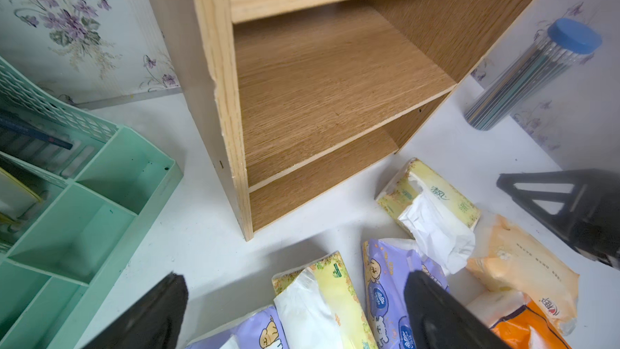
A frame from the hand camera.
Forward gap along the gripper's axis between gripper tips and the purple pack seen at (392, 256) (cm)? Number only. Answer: 15.3
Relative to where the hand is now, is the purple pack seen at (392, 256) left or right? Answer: right
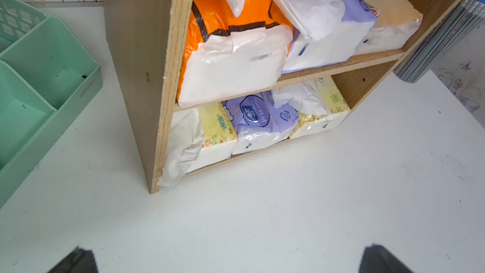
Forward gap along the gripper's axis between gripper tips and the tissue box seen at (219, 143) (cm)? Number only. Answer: 21.2
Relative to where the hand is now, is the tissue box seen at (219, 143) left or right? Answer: left
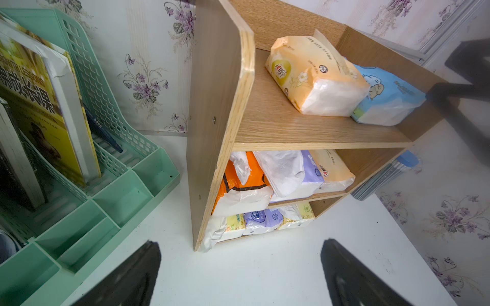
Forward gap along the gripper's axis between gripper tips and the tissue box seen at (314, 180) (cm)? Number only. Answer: 17.8
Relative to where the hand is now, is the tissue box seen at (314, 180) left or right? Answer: right
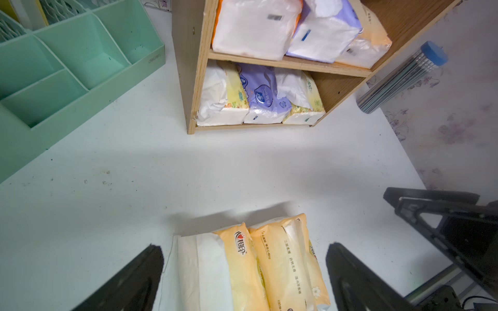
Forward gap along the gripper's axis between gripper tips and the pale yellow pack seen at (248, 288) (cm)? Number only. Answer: 5.9
